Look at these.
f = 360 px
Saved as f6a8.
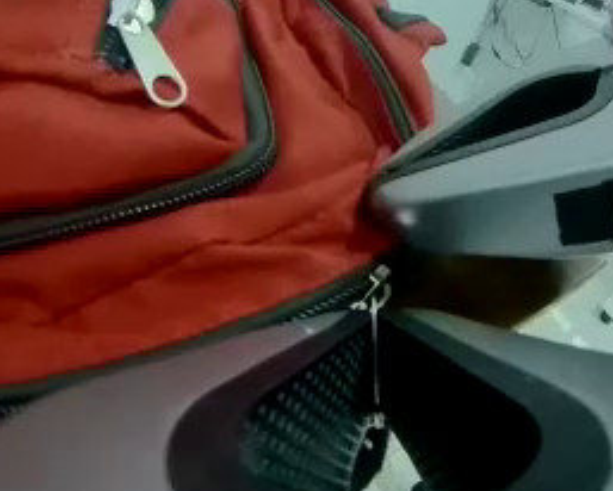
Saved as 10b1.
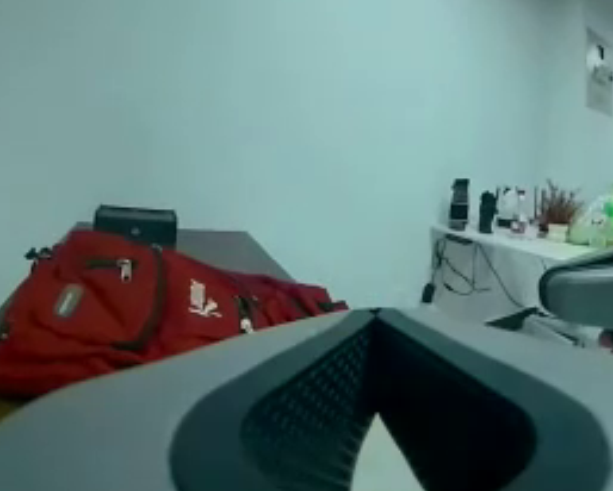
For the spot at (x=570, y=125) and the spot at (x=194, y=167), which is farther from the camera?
The spot at (x=570, y=125).

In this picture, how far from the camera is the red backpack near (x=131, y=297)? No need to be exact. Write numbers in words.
Forty-nine centimetres.

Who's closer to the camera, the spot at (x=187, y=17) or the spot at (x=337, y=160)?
The spot at (x=187, y=17).

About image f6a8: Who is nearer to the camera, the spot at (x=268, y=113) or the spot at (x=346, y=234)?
The spot at (x=346, y=234).

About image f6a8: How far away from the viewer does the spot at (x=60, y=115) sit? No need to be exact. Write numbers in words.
Nine centimetres.

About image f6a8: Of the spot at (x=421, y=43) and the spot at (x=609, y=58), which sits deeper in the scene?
The spot at (x=421, y=43).

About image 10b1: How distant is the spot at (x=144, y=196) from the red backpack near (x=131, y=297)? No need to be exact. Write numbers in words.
Eighty-three centimetres.

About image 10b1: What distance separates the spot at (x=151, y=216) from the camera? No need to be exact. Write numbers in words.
One hundred nine centimetres.

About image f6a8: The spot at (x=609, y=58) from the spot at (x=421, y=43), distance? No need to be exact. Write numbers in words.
Sixteen centimetres.

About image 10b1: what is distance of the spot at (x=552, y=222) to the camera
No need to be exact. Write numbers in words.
One hundred forty-seven centimetres.

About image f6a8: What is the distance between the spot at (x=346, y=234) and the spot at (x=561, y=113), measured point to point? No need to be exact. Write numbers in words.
Nine centimetres.

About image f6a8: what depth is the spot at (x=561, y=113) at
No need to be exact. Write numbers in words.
Ten centimetres.

